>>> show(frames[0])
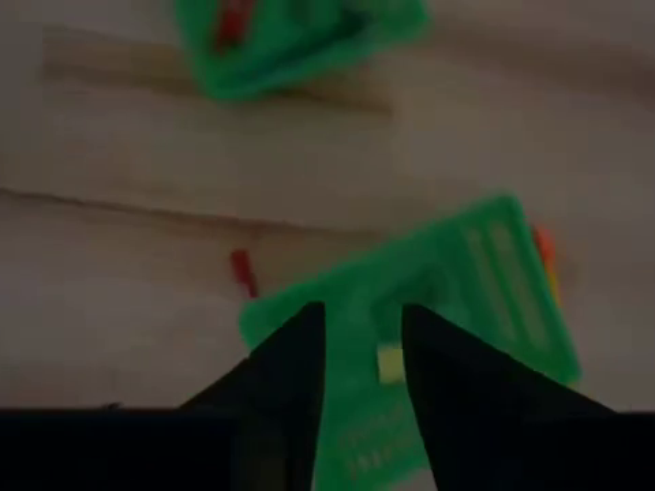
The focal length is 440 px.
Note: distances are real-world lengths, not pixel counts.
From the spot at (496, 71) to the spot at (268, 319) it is 21.1 cm.
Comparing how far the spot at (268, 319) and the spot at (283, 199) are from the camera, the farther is the spot at (283, 199).
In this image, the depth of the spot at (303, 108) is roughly 26.5 cm.
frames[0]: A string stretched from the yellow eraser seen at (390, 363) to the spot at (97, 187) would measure 20.1 cm.
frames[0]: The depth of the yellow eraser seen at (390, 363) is 27.1 cm.
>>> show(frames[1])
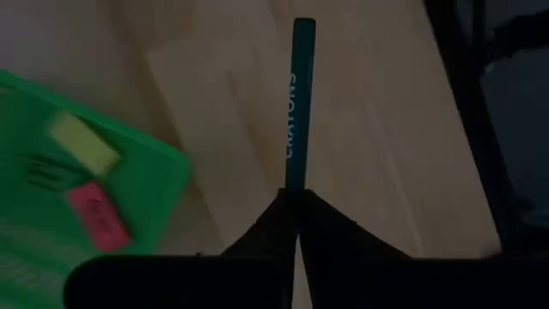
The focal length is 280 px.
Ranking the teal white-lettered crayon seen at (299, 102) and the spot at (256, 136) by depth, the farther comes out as the spot at (256, 136).
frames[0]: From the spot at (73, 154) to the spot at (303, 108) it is 13.4 cm.
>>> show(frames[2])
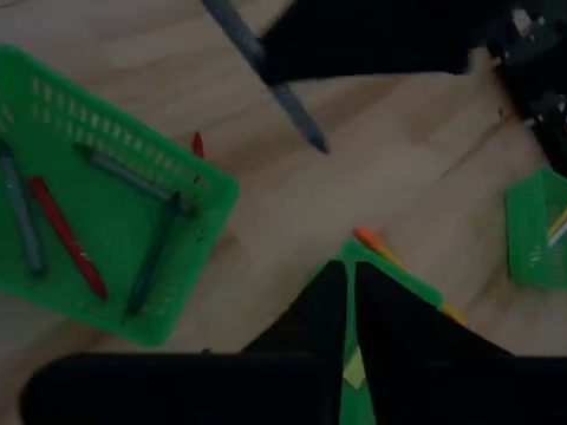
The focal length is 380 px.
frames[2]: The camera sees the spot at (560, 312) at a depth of 49.7 cm.
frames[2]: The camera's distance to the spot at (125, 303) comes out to 26.5 cm.
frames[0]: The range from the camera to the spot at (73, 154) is 24.9 cm.
